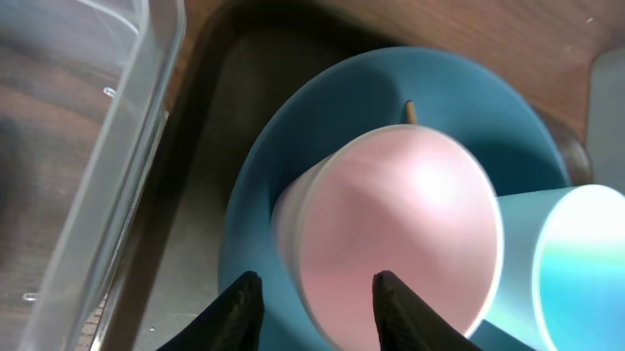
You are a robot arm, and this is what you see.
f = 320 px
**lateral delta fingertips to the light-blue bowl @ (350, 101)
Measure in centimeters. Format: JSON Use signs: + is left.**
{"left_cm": -1.9}

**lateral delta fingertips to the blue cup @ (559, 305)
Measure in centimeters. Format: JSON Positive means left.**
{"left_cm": -12.0}

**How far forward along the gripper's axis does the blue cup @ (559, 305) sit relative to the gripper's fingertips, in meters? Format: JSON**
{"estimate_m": 0.040}

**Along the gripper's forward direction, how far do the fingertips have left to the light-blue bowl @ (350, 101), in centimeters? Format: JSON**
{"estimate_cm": 9.6}

